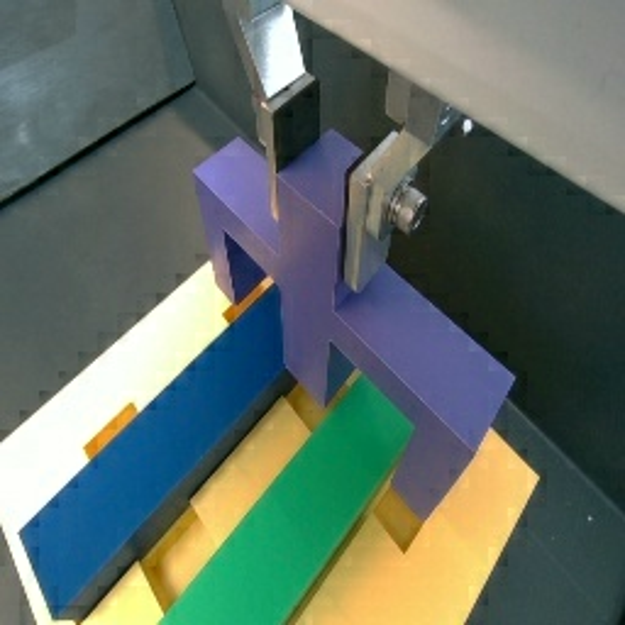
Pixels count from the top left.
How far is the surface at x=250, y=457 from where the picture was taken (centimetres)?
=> 21.9cm
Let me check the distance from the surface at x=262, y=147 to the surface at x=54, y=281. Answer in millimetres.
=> 223mm
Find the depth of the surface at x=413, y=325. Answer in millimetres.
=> 149mm
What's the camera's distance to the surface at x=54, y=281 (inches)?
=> 13.3in
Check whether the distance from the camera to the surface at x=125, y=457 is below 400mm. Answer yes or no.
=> yes
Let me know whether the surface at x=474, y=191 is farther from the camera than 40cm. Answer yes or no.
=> no
